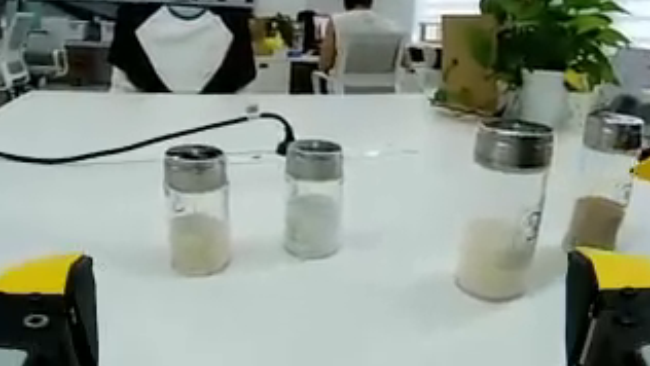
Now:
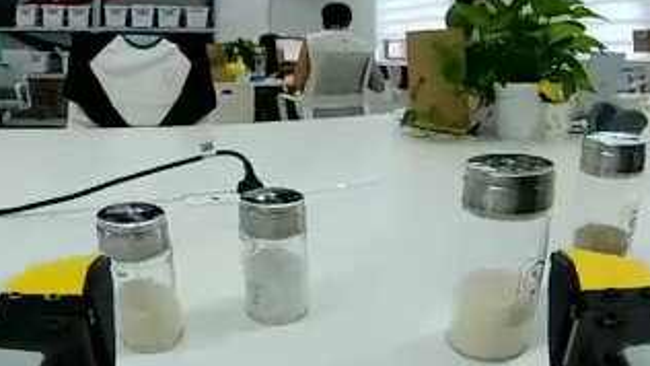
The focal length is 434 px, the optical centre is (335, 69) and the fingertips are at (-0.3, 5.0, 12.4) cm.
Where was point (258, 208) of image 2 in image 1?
[303, 154]
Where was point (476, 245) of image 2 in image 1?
[482, 195]
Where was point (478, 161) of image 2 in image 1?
[491, 125]
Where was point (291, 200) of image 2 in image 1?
[331, 150]
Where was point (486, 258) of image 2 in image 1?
[491, 207]
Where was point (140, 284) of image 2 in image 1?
[196, 217]
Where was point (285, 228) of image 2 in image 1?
[325, 172]
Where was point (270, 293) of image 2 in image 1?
[306, 231]
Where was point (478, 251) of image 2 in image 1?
[484, 201]
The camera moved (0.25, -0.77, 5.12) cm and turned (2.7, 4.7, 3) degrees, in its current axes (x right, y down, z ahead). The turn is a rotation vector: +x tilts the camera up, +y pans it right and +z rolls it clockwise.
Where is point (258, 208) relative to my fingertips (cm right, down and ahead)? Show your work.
In image 1: (303, 154)
Lens distortion: too large to triangulate
Estimated depth ~ 25.6 cm
Right of the camera ~ -4.8 cm
Down from the camera ~ 8.6 cm
Offset = (right, down, depth) - fingertips = (-4.8, 8.6, 25.6) - (-0.3, 5.0, 12.4) = (-4.5, 3.6, 13.2) cm
Is that point where the fingertips would close? no
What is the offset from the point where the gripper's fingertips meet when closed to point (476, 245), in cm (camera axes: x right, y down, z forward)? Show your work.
In image 1: (482, 195)
Lens distortion: too large to triangulate
Estimated depth ~ 21.3 cm
Right of the camera ~ 7.6 cm
Down from the camera ~ 9.6 cm
Offset = (right, down, depth) - fingertips = (7.6, 9.6, 21.3) - (-0.3, 5.0, 12.4) = (7.9, 4.6, 8.9) cm
Is that point where the fingertips would close? no
